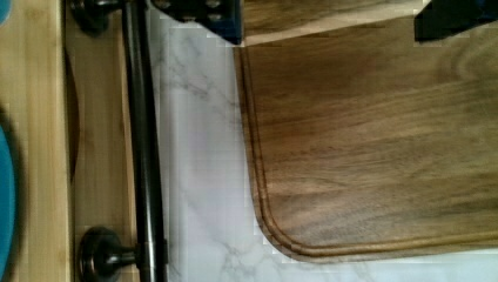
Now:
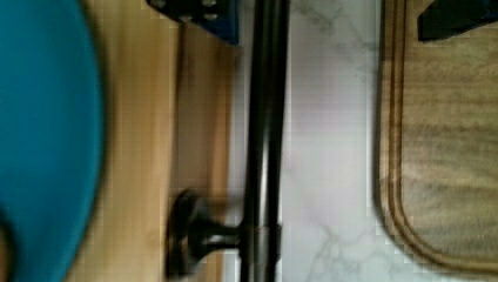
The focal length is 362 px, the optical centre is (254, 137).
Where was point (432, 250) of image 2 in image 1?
[300, 245]
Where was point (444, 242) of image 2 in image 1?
[306, 237]
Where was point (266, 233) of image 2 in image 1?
[153, 244]
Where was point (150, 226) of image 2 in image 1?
[60, 248]
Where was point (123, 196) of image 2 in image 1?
[40, 231]
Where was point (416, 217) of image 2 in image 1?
[283, 222]
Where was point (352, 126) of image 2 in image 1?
[232, 164]
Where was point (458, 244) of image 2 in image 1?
[316, 237]
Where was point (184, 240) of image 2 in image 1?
[91, 261]
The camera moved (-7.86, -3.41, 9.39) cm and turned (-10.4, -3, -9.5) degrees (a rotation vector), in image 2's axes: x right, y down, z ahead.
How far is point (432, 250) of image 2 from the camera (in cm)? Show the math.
In image 1: (300, 245)
Lens distortion: small
Corrected for the turn = (300, 245) rotated by (10.4, 3, 9.5) degrees = (305, 185)
Parallax in x = 305 - 432 = -127 px
Pixels from centre = 305 - 254 = 51 px
Depth = (focal length × move right - pixels from centre × move ahead) / parallax = (362 × (-7.86) - 51 × 9.39) / (-127) = (-2845.32 - 478.89) / (-127) = -3324.21 / (-127) = 26.2 cm
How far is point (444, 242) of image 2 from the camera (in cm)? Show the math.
In image 1: (306, 237)
Lens distortion: small
Corrected for the turn = (306, 237) rotated by (10.4, 3, 9.5) degrees = (312, 178)
Parallax in x = 312 - 444 = -132 px
Pixels from centre = 312 - 254 = 58 px
Depth = (focal length × move right - pixels from centre × move ahead) / parallax = (362 × (-7.86) - 58 × 9.39) / (-132) = (-2845.32 - 544.62) / (-132) = -3389.94 / (-132) = 25.7 cm
